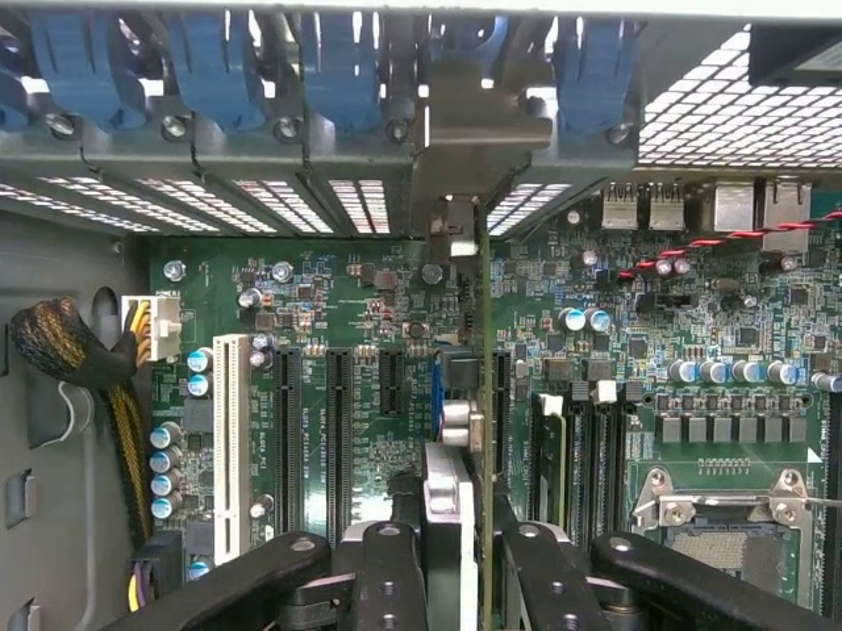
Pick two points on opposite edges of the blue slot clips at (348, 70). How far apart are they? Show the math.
Real size: about 1.1 cm
Endpoints: (304, 74), (376, 68)
Size in pixels = sqrt((376 - 304)^2 + (74 - 68)^2) = 72 px
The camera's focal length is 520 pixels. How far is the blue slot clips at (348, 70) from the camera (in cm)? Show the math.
Depth = focal length * real size / size in pixels = 520 * 1.1 / 72 = 7.9 cm
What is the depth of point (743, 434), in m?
0.203
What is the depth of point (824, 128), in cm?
13.3
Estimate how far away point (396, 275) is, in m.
0.203
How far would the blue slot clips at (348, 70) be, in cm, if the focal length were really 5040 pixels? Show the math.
Depth = focal length * real size / size in pixels = 5040 * 1.1 / 72 = 77.0 cm
